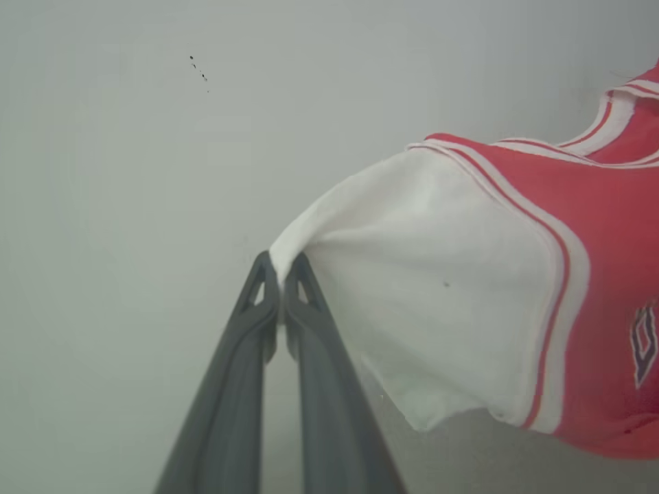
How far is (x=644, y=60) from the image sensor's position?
2.086 feet

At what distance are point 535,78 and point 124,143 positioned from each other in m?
0.658

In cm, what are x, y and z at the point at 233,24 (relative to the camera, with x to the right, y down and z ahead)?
(-12.8, -29.7, 42.1)

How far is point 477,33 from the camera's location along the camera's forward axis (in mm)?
534

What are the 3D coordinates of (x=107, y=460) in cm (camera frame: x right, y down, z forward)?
(-39.1, 37.8, 54.7)

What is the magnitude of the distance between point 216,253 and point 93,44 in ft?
1.046

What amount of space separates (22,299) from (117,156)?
252mm

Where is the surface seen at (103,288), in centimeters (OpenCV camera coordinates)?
(-33.6, 6.3, 46.3)

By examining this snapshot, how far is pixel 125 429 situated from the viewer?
1.777 feet

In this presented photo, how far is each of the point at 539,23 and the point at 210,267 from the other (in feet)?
2.195

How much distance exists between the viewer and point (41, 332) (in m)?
0.450

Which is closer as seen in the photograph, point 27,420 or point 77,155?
point 77,155

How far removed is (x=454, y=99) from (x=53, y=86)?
0.578m

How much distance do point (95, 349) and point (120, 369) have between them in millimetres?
51

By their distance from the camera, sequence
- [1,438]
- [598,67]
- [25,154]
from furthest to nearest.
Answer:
[598,67] > [1,438] > [25,154]

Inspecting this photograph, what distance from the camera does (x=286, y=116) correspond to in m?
0.480

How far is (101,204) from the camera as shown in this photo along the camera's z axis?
431 millimetres

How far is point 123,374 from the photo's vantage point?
1.675ft

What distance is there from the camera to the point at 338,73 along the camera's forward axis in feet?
1.593

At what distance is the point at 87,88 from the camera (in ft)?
1.267

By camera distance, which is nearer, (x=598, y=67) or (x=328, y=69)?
(x=328, y=69)

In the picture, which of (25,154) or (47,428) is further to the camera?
(47,428)

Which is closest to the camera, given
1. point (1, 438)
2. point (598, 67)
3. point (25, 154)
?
point (25, 154)
